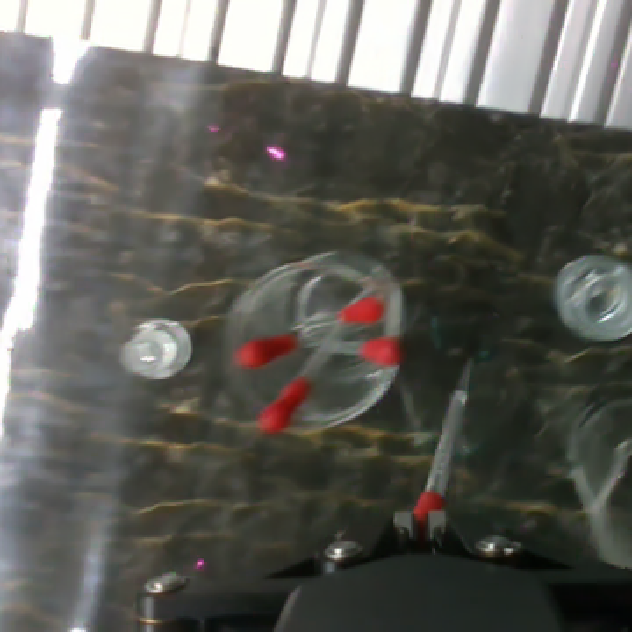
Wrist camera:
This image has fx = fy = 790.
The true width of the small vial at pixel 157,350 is 4.3 centimeters.
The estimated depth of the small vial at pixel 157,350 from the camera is 49.9 centimeters.
